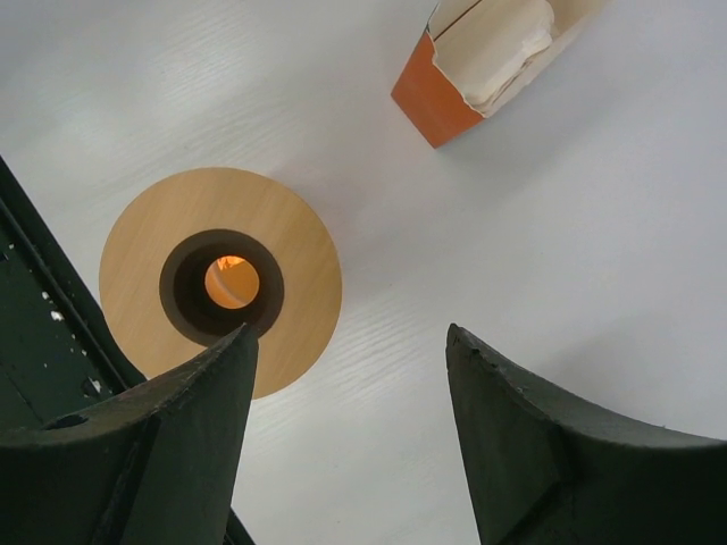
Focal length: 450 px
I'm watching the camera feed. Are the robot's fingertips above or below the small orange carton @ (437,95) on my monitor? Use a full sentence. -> The robot's fingertips appear below the small orange carton @ (437,95) in the shot.
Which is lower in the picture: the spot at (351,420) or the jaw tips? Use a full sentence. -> The spot at (351,420) is lower in the picture.
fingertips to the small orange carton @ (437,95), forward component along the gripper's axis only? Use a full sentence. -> Ignoring sideways offset, the small orange carton @ (437,95) is ahead of the fingertips along the gripper's pointing direction by 16.9 cm.
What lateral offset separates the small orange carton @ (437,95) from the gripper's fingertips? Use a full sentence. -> Measured sideways from the fingers, the position of the small orange carton @ (437,95) is 4.8 cm right.
